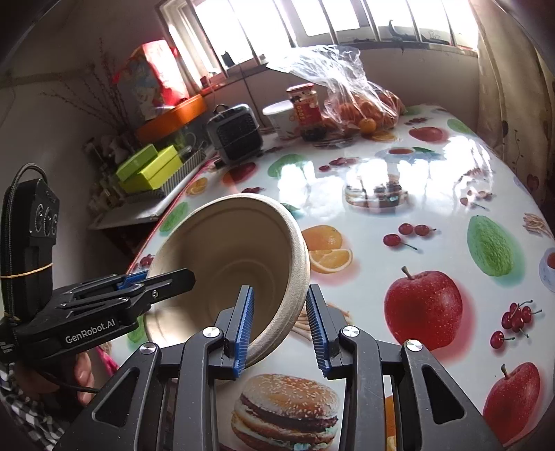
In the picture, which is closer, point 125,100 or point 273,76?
point 273,76

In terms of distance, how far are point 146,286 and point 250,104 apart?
768mm

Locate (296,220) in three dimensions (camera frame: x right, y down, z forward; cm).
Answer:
(2.7, -2.2, 29.6)

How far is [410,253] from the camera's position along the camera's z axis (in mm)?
199

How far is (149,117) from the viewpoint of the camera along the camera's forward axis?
0.60 metres

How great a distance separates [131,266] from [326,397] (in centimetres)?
43.6

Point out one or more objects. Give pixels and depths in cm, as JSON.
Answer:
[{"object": "bowl", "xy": [236, 243], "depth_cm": 17.8}]

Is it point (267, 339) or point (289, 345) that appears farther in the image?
point (289, 345)

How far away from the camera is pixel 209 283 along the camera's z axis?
180mm

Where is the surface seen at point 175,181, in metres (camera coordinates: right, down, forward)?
(-0.310, -0.167, 0.586)

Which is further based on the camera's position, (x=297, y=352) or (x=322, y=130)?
(x=322, y=130)

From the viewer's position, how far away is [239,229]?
17.3 centimetres

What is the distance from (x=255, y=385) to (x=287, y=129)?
0.53 m

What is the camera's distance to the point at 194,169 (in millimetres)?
649

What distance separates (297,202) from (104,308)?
0.28m

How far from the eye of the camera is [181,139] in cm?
66.4

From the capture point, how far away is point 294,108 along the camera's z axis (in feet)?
1.40

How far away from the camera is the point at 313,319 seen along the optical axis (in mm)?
94
